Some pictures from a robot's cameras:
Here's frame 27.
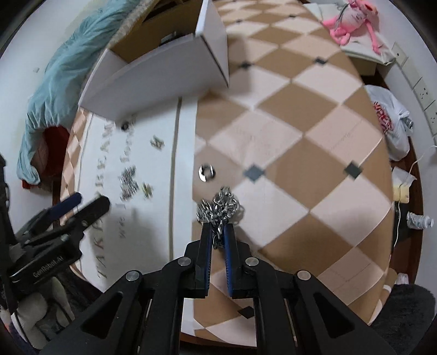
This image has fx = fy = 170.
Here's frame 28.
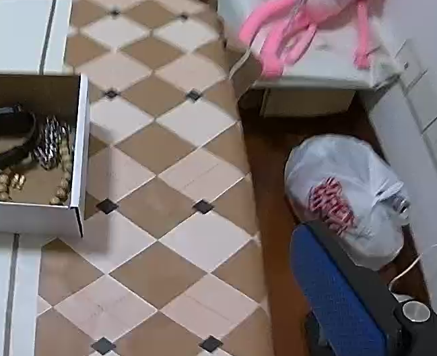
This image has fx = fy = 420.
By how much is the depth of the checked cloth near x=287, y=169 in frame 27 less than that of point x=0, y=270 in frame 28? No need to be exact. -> 18cm.
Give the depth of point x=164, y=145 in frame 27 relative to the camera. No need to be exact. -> 16cm.
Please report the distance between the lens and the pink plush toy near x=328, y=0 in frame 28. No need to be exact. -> 82cm.
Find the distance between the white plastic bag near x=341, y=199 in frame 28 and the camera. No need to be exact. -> 71cm.
